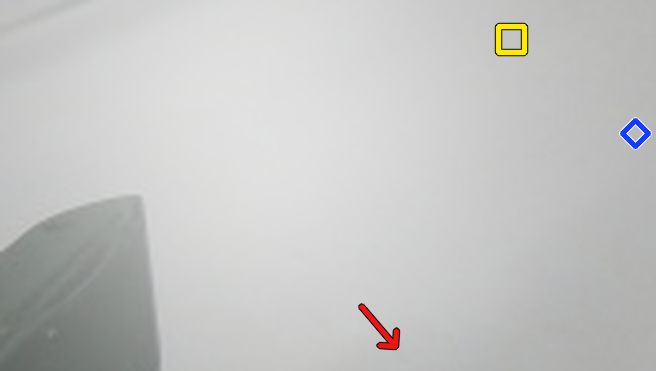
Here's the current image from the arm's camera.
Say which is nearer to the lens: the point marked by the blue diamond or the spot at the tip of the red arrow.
the spot at the tip of the red arrow
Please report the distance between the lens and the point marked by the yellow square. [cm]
18.8cm
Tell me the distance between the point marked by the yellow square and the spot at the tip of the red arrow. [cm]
8.3cm
